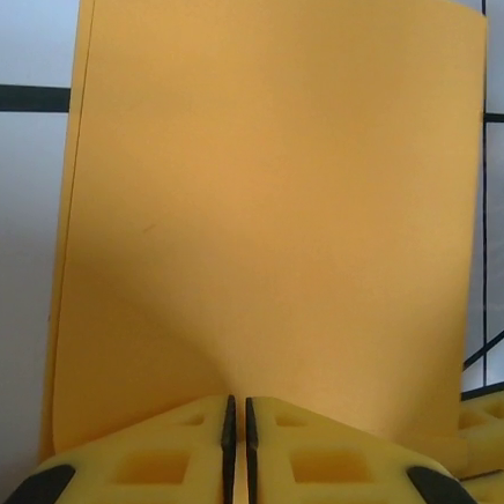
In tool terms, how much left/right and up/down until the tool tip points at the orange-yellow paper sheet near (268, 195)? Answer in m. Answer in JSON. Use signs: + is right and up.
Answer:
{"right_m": 0.01, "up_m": 0.04}
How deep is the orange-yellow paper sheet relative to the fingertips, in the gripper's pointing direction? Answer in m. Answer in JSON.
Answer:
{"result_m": 0.03}
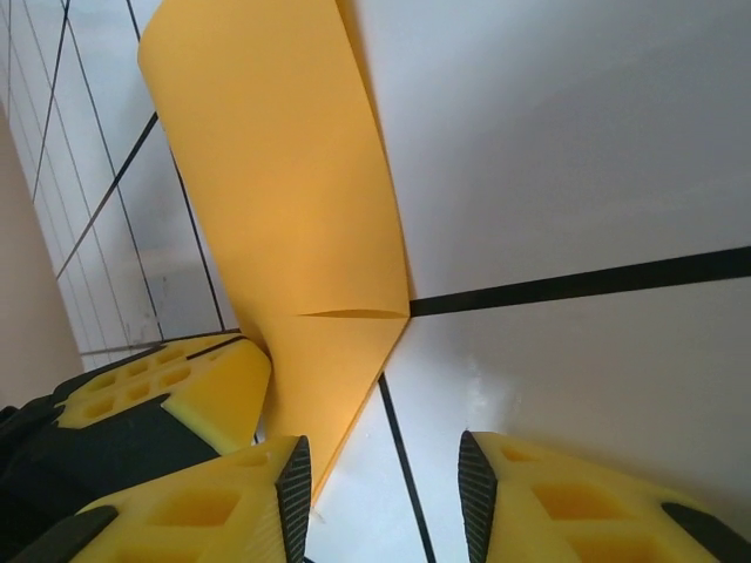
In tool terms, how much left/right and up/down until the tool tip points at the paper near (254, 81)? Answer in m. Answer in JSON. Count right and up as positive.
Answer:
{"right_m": -0.04, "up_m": 0.07}
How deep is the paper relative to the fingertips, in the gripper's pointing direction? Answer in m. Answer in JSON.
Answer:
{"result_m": 0.07}
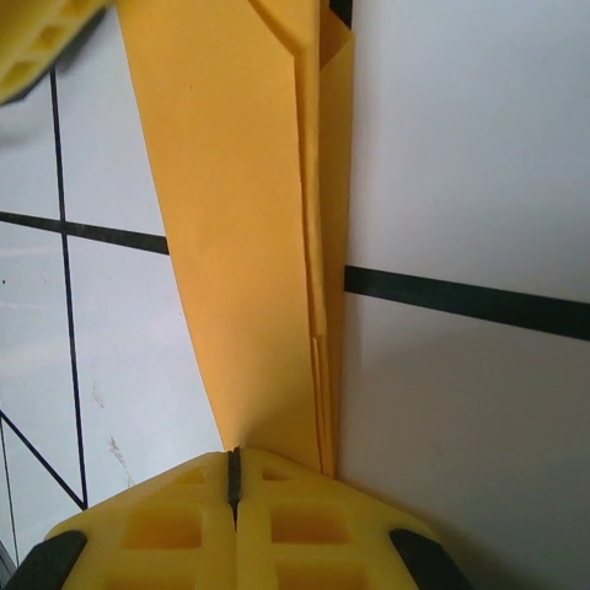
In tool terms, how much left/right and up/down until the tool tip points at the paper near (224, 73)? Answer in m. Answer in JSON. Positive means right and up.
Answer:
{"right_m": 0.00, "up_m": 0.07}
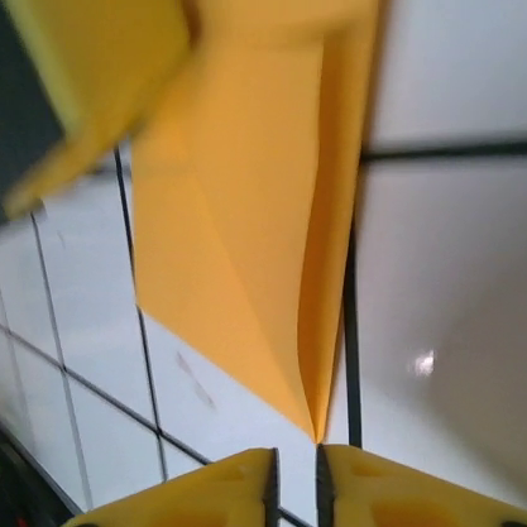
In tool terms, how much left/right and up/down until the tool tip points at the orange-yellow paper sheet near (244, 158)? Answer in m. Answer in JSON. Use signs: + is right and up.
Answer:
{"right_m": -0.01, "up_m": 0.05}
